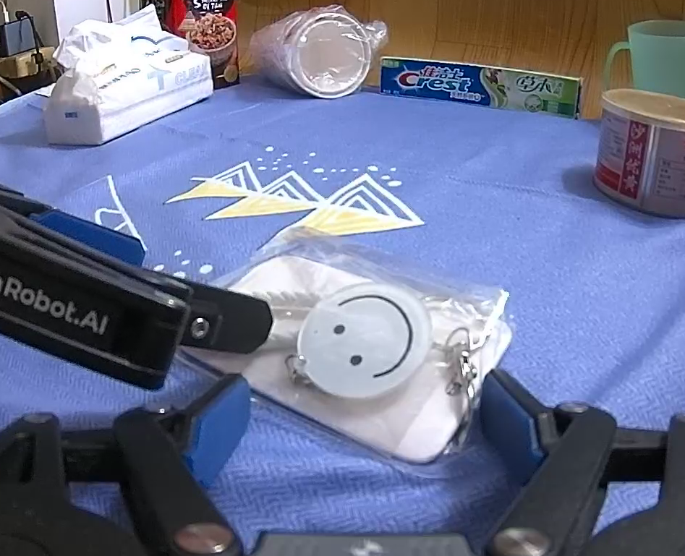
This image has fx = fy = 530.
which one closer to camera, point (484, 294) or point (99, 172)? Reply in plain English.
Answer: Of the two, point (484, 294) and point (99, 172), the one nearest the camera is point (484, 294).
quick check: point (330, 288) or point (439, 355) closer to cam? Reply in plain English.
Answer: Of point (330, 288) and point (439, 355), the lower depth value goes to point (439, 355).
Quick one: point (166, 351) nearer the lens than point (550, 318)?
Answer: yes
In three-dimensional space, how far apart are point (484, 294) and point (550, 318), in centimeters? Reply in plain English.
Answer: The segment joining point (484, 294) and point (550, 318) has a length of 3.3 centimetres.
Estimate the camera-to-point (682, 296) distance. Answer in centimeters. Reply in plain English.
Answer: Point (682, 296) is at a depth of 18.6 centimetres.
